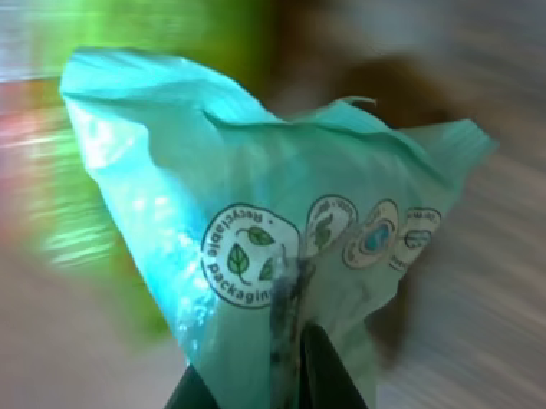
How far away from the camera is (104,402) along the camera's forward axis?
0.762ft

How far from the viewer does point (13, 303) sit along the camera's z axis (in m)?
0.229

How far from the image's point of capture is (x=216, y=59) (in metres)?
0.137

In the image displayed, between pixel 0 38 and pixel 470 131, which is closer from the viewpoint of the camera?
pixel 470 131

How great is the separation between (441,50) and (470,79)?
0.010m

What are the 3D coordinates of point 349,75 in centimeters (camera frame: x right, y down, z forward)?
(2.1, -3.5, 12.4)

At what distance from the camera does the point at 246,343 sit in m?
0.070

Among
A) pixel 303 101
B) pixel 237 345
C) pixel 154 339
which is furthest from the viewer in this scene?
pixel 154 339

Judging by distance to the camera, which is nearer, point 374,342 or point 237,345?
point 237,345

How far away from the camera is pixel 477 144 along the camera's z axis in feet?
0.387

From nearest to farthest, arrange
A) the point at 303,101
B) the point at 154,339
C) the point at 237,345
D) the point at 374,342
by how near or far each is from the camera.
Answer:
the point at 237,345, the point at 303,101, the point at 374,342, the point at 154,339

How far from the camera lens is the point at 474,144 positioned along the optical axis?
0.118 meters

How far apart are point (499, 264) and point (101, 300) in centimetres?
15.6

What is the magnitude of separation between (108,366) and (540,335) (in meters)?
0.179

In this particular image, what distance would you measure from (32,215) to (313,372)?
167 millimetres

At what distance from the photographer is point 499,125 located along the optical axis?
0.381ft

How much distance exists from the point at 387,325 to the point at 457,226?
0.042 metres

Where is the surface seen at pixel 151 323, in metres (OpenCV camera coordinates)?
(-0.050, 0.049, 0.195)

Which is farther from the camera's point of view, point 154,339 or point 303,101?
point 154,339

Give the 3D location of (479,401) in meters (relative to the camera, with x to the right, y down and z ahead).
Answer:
(0.065, 0.062, 0.151)

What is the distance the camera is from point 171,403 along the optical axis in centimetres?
6.5

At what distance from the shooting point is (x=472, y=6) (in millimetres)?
108
